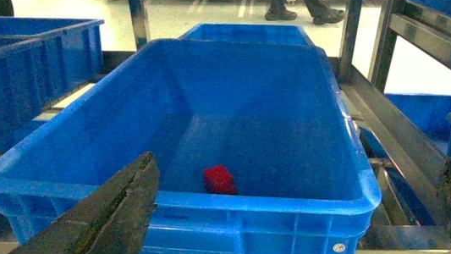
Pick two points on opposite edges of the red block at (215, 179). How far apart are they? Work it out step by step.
Physical span ≈ 4.3 cm
Edges: (204, 179), (233, 179)
Span in pixels = 233 - 204 = 29 px
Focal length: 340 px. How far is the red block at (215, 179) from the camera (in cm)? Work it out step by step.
Depth = focal length * physical span / span in pixels = 340 * 4.3 / 29 = 50.4 cm
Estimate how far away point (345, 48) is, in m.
1.050
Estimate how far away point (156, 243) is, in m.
0.266
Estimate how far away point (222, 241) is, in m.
0.258
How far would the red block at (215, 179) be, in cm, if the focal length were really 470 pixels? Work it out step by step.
Depth = focal length * physical span / span in pixels = 470 * 4.3 / 29 = 69.7 cm
